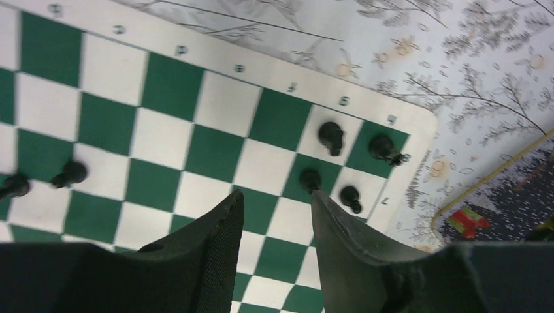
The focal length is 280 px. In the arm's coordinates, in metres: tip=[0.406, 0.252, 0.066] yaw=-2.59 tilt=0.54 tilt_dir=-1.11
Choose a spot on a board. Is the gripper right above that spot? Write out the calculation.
Board: pixel (504, 207)
Spot straight below the gripper: (274, 158)
Error right in the picture: about 0.158 m
Error up in the picture: about -0.031 m
Picture right, in the arm's axes = (cos(yaw), sin(yaw)) = (cos(-2.59), sin(-2.59)) = (-0.852, -0.524)
Picture up, in the arm's axes = (-sin(yaw), cos(yaw)) = (0.524, -0.852)
Move = error right * picture right + error up * picture up = 0.158 * (-0.852, -0.524) + (-0.031) * (0.524, -0.852) = (-0.151, -0.056) m
Goal = tip + move = (0.406, 0.252) + (-0.151, -0.056) = (0.255, 0.196) m
Length of the move = sqrt((-0.151)^2 + (-0.056)^2) = 0.161 m
Lined up (within 0.02 m)? 0.161 >= 0.02, so no
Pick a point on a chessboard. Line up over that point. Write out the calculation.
Chessboard: pixel (187, 117)
Spot straight below the gripper: (274, 158)
Error right in the picture: about -0.058 m
Error up in the picture: about 0.032 m
Picture right, in the arm's axes = (cos(yaw), sin(yaw)) = (cos(-2.59), sin(-2.59)) = (-0.852, -0.524)
Picture up, in the arm's axes = (-sin(yaw), cos(yaw)) = (0.524, -0.852)
Move = error right * picture right + error up * picture up = -0.058 * (-0.852, -0.524) + 0.032 * (0.524, -0.852) = (0.066, 0.003) m
Goal = tip + move = (0.406, 0.252) + (0.066, 0.003) = (0.472, 0.255) m
Length of the move = sqrt(0.066^2 + 0.003^2) = 0.066 m
Already lined up (within 0.02 m)? 0.066 >= 0.02, so no
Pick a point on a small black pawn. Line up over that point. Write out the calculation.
Small black pawn: pixel (74, 174)
Spot straight below the gripper: (274, 158)
Error right in the picture: about -0.138 m
Error up in the picture: about -0.004 m
Picture right, in the arm's axes = (cos(yaw), sin(yaw)) = (cos(-2.59), sin(-2.59)) = (-0.852, -0.524)
Picture up, in the arm's axes = (-sin(yaw), cos(yaw)) = (0.524, -0.852)
Move = error right * picture right + error up * picture up = -0.138 * (-0.852, -0.524) + (-0.004) * (0.524, -0.852) = (0.115, 0.076) m
Goal = tip + move = (0.406, 0.252) + (0.115, 0.076) = (0.521, 0.328) m
Length of the move = sqrt(0.115^2 + 0.076^2) = 0.138 m
Already lined up (within 0.02 m)? 0.138 >= 0.02, so no
